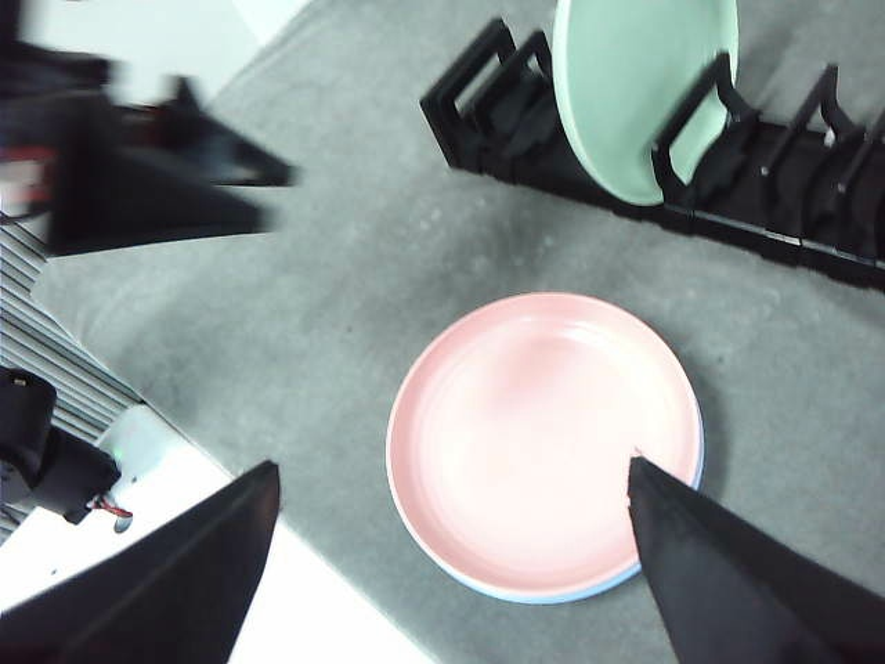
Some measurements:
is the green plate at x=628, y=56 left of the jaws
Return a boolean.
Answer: False
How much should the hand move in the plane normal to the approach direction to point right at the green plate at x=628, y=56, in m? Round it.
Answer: The sideways and vertical offset from the gripper's axis to the green plate at x=628, y=56 is 0.12 m right and 0.09 m up.
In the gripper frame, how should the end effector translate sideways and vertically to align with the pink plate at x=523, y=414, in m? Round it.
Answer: Aligning the claw with the pink plate at x=523, y=414 in the gripper's frame takes 0.05 m right and 0.14 m down.
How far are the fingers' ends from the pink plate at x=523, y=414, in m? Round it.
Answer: The straight-line distance between the gripper tips and the pink plate at x=523, y=414 is 0.32 m.
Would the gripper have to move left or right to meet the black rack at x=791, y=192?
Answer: The black rack at x=791, y=192 is positioned to the gripper's right.
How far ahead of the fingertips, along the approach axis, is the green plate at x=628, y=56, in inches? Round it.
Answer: Counting only the direction the gripper points, the green plate at x=628, y=56 is ahead of the jaw tips by 15 in.
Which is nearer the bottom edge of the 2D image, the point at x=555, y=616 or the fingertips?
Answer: The point at x=555, y=616 is closer to the bottom edge than the fingertips.
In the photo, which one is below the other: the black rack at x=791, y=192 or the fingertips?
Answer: In the photo, the fingertips are below the black rack at x=791, y=192.
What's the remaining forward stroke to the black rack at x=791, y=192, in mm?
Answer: Counting only the direction the gripper points, the black rack at x=791, y=192 is ahead of the jaw tips by 327 mm.
